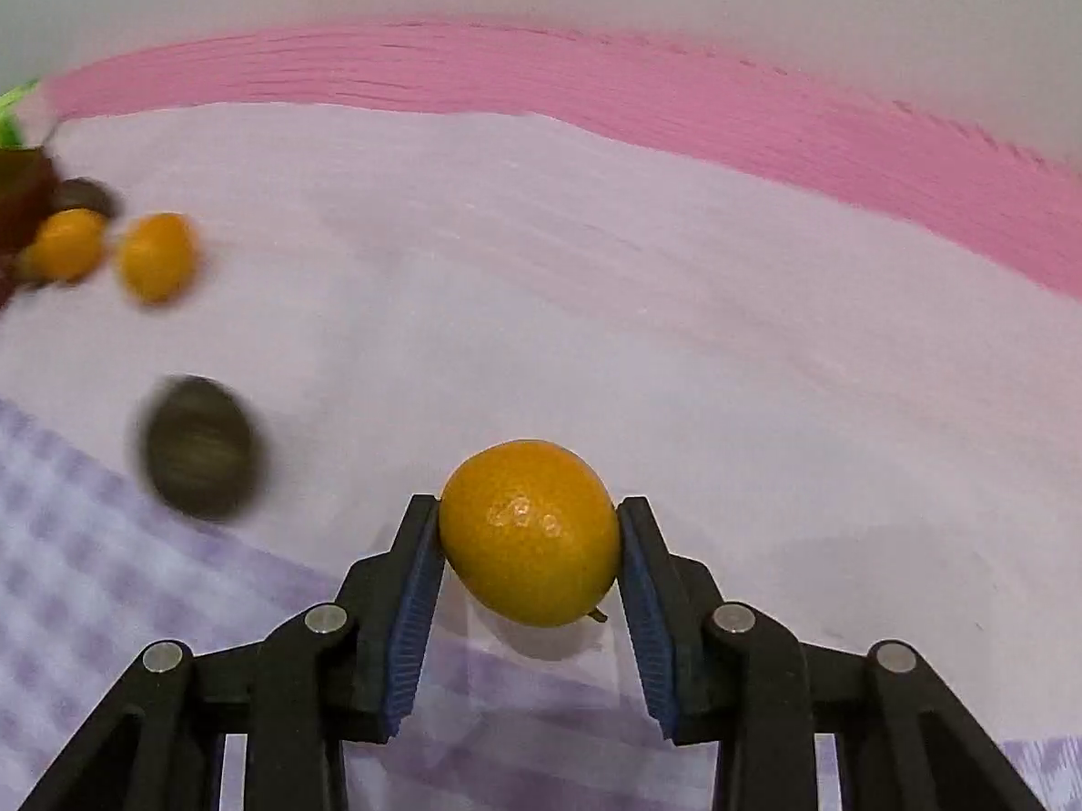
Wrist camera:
Query: After the orange near column 530, row 524 and the dark round fruit near column 201, row 447 trade places, the dark round fruit near column 201, row 447 ends up on which side of where it started in the image, right or left?
Result: right
Query: When pixel columns are numbered from the left, which object has the smaller column index, the orange near column 530, row 524 or the dark round fruit near column 201, row 447?
Result: the dark round fruit
